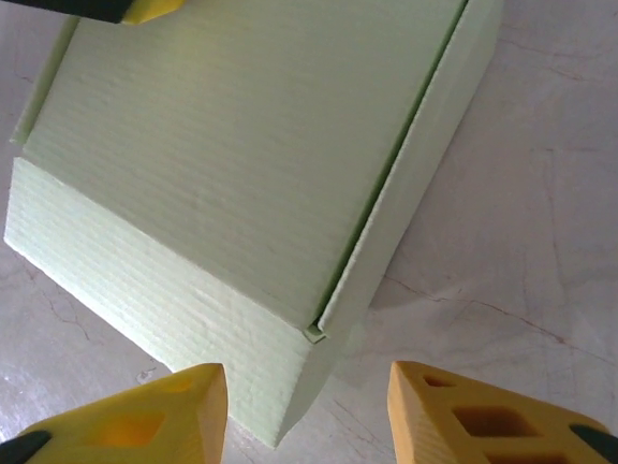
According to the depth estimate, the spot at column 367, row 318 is fifteen centimetres from the camera.
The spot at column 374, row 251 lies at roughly twelve centimetres from the camera.
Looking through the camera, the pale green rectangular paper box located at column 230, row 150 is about thirteen centimetres away.
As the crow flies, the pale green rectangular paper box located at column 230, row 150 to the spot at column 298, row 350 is six centimetres.
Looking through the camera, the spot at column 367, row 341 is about fifteen centimetres away.
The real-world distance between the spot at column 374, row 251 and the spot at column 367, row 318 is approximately four centimetres.
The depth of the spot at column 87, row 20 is sixteen centimetres.
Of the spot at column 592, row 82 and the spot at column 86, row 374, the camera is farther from the spot at column 86, row 374.
